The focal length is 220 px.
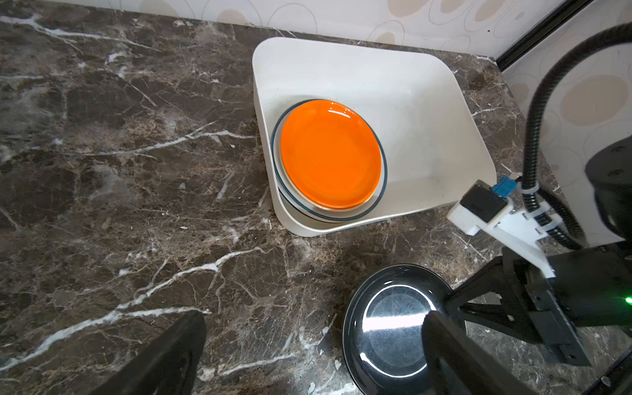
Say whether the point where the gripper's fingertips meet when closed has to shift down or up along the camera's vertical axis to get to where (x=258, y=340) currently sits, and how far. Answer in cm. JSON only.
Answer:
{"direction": "down", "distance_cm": 10.5}

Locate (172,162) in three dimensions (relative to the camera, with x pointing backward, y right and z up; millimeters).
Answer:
(-286, -182, 42)

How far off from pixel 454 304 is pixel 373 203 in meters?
0.147

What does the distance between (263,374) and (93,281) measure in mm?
201

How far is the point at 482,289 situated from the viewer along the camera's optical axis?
23.3 centimetres

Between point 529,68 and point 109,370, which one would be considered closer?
point 109,370

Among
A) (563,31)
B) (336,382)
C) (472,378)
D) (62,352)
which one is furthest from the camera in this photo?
(563,31)

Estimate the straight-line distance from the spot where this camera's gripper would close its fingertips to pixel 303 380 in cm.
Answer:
22.4

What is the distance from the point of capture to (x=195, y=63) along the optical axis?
337 millimetres

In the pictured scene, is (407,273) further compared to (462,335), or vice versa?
(407,273)

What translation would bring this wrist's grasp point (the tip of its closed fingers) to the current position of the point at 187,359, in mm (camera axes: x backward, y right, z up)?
(11, -46, -6)

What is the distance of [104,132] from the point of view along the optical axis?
0.892ft

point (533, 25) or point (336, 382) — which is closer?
point (336, 382)

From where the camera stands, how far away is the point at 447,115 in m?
0.415

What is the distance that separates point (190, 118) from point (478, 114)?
2.007ft

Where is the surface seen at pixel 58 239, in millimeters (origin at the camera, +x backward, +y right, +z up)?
(-229, -265, -41)

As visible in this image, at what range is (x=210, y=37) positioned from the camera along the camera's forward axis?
35.9 cm

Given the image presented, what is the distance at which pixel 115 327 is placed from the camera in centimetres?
22.4

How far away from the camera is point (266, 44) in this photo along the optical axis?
0.289m

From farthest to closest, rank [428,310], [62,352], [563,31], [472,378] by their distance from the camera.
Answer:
[563,31] → [428,310] → [62,352] → [472,378]

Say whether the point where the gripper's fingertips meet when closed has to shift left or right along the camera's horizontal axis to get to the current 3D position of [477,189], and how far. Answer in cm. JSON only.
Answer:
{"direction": "right", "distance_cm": 16.7}

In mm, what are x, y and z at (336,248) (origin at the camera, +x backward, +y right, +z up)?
(-320, 34, -69)

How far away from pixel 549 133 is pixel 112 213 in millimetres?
956

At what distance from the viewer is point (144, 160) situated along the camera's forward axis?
0.277 metres

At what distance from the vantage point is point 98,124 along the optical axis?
0.272 meters

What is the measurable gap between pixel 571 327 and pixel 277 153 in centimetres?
31.2

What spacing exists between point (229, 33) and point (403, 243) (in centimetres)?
43.5
